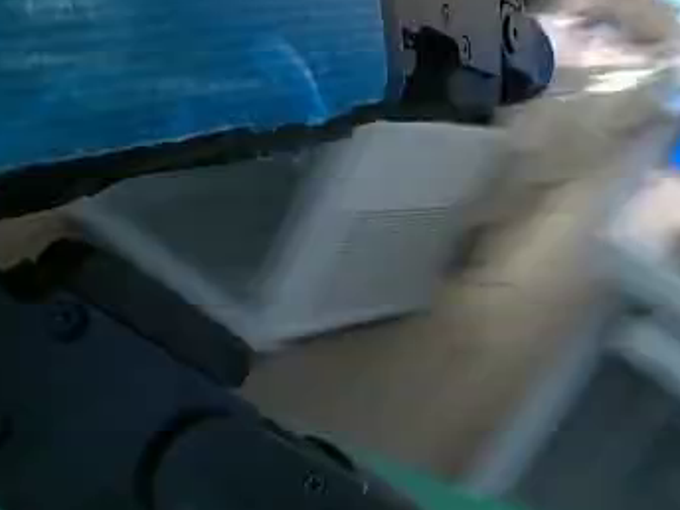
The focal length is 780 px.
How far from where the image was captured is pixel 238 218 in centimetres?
173.5

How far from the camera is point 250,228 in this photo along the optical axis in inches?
68.18

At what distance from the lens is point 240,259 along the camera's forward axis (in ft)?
5.754

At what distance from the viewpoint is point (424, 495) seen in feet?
1.611

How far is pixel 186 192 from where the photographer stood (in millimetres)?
1753

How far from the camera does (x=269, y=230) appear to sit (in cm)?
171.9
